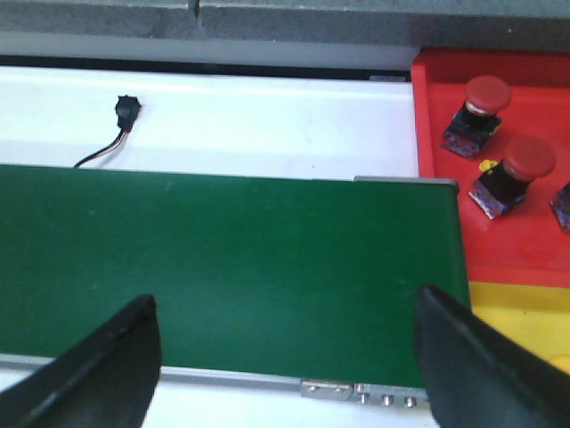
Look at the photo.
Input: Where do I need to move, side to side and up and down, to be pointing at the red button at [487, 93] (m)? Round it.
Output: 0.17 to the right; 0.03 up
Input: Would the gripper still be short of the red button at [487, 93] after advancing 0.2 m in the direction it points? Reply YES or NO.
Output: YES.
Input: Tell me whether the jaws would still fall short of the red tray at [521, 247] once pushed 0.48 m along their axis. Reply YES or NO.
Output: NO.
Input: Relative to the gripper, how far over to the left or right is the red tray (m)? Round it.
Output: 0.20 to the right
